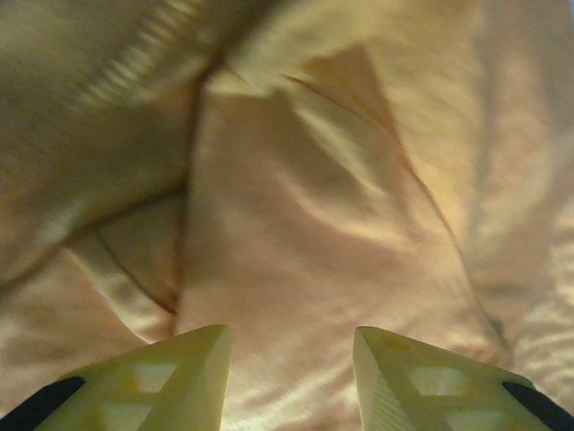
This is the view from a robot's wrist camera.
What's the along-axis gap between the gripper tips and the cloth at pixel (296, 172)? 4.3 centimeters in the pointing direction.
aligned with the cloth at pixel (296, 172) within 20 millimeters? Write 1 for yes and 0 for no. 0
